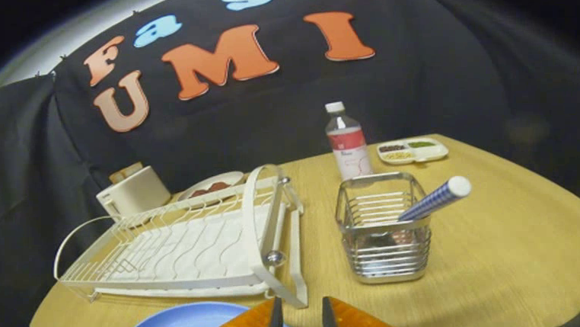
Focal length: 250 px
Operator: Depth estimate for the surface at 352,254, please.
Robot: 17.0 centimetres
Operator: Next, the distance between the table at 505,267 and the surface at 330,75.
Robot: 71.8 centimetres
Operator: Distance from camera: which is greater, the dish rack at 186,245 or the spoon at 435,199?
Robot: The dish rack
